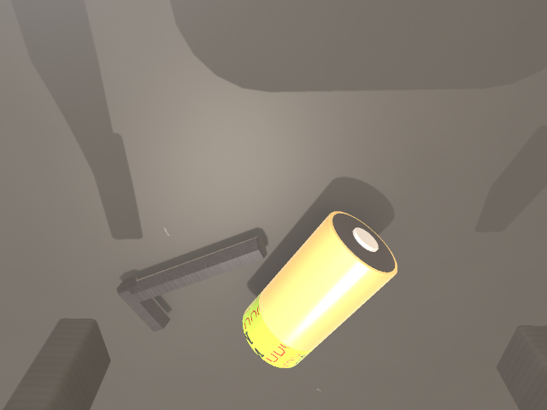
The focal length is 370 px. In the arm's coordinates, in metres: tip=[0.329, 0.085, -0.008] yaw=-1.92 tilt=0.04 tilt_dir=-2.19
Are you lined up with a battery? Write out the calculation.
Battery: at (318, 289)
Where the gripper would land: (299, 302)
Error right in the image ≈ 0.004 m
Error up in the image ≈ 0.006 m
Image right, in the arm's axes = (cos(yaw), sin(yaw)) = (cos(-1.92), sin(-1.92)) = (-0.342, -0.940)
Image up, in the arm's axes = (-sin(yaw), cos(yaw)) = (0.940, -0.342)
Move = error right × image right + error up × image up = 0.004 × (-0.342, -0.940) + 0.006 × (0.940, -0.342) = (0.004, -0.006) m
Target = tip + move = (0.329, 0.085) + (0.004, -0.006) = (0.333, 0.079) m
Length of the move = √(0.004² + (-0.006)²) = 0.007 m
Lined up (within 0.02 m)? 0.007 < 0.02, so yes
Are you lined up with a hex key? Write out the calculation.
Hex key: at (183, 277)
Where the gripper would land: (299, 302)
Error right in the image ≈ -0.038 m
Error up in the image ≈ -0.003 m
Image right, in the arm's axes = (cos(yaw), sin(yaw)) = (cos(-1.92), sin(-1.92)) = (-0.342, -0.940)
Image up, in the arm's axes = (-sin(yaw), cos(yaw)) = (0.940, -0.342)
Move = error right × image right + error up × image up = -0.038 × (-0.342, -0.940) + (-0.003) × (0.940, -0.342) = (0.010, 0.037) m
Target = tip + move = (0.329, 0.085) + (0.010, 0.037) = (0.339, 0.122) m
Length of the move = √(0.010² + 0.037²) = 0.038 m
Lined up (within 0.02 m)? 0.038 ≥ 0.02, so no
